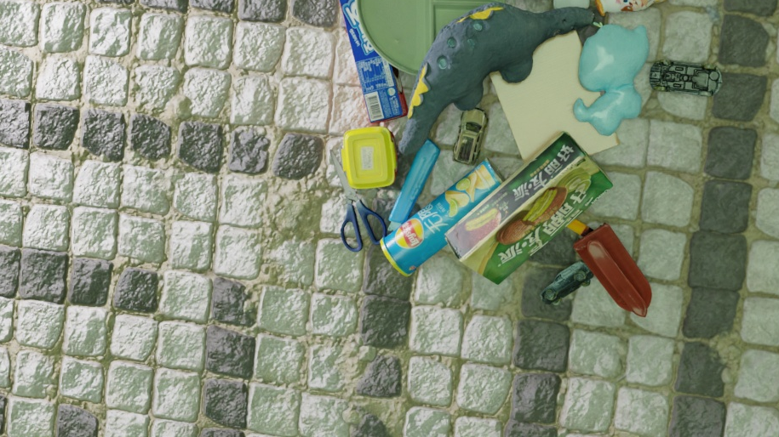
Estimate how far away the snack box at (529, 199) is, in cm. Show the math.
Edge pixels: (464, 265), (591, 159)
Physical size across the view ≈ 24.4 cm
Size in pixels = √((591 − 464)² + (265 − 159)²) = 165 px
Focal length ≈ 780 px
Distance from the camera = focal length × physical size ÷ size in pixels = 780 × 24.4 ÷ 165 = 115.3 cm
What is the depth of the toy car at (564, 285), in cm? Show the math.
Edge pixels: (541, 299), (589, 269)
Physical size across the view ≈ 8.7 cm
Size in pixels = √((589 − 541)² + (299 − 269)²) = 57 px
Distance from the camera = focal length × physical size ÷ size in pixels = 780 × 8.7 ÷ 57 = 119.1 cm
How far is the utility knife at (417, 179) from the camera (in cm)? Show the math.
Edge pixels: (433, 142), (390, 232)
Physical size across the view ≈ 15.5 cm
Size in pixels = √((433 − 390)² + (232 − 142)²) = 100 px
Distance from the camera = focal length × physical size ÷ size in pixels = 780 × 15.5 ÷ 100 = 120.9 cm
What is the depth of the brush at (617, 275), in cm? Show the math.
Edge pixels: (584, 230), (647, 313)
Physical size across the view ≈ 15.5 cm
Size in pixels = √((647 − 584)² + (313 − 230)²) = 104 px
Distance from the camera = focal length × physical size ÷ size in pixels = 780 × 15.5 ÷ 104 = 116.2 cm
